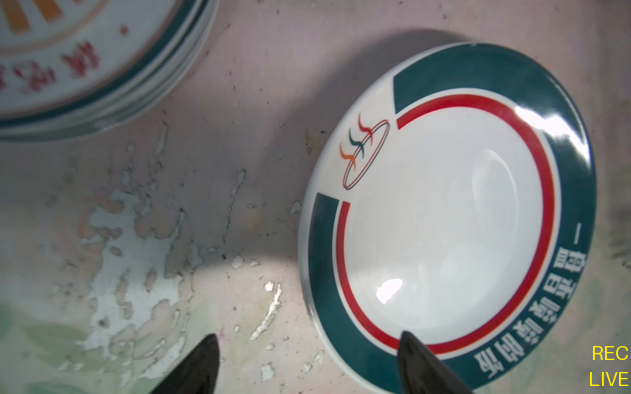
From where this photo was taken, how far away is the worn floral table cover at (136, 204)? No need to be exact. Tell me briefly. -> The depth is 5 in.
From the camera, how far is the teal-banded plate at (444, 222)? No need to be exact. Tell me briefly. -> The depth is 6 in.
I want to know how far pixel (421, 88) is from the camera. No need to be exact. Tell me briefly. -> Its depth is about 5 in.
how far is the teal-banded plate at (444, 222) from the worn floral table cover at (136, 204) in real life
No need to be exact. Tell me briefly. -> Approximately 8 in.
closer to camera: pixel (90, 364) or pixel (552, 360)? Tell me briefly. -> Looks like pixel (90, 364).
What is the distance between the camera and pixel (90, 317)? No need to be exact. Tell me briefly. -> Maybe 5 in.
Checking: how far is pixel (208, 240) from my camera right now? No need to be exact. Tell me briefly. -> It's about 5 in away.
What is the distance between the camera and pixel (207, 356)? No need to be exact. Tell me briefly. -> Roughly 3 in.
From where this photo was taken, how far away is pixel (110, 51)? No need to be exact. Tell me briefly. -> It's 3 in away.
